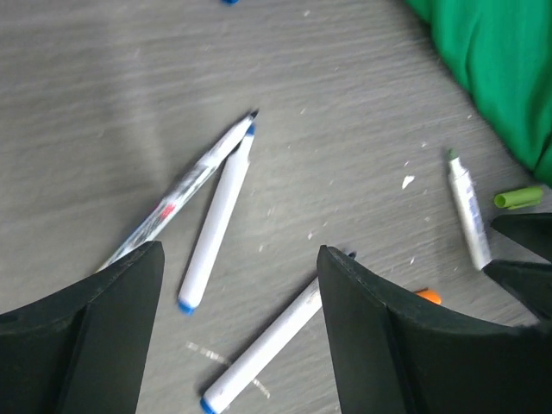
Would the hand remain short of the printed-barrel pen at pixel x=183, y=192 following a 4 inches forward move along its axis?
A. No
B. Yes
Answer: A.
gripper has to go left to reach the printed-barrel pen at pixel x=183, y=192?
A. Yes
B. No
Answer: A.
